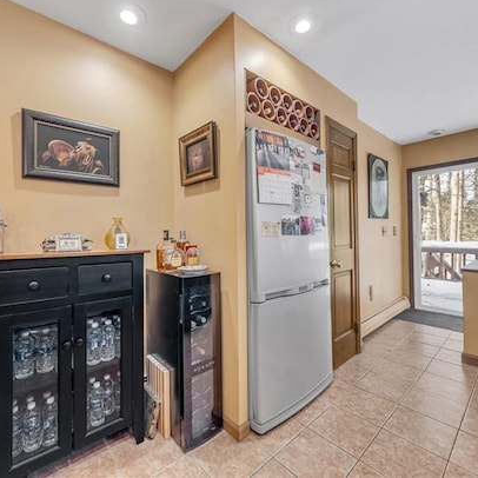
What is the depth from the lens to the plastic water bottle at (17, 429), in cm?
133.3
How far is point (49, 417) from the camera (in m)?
1.396
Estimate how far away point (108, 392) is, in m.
1.588
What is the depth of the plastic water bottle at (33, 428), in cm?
137.1
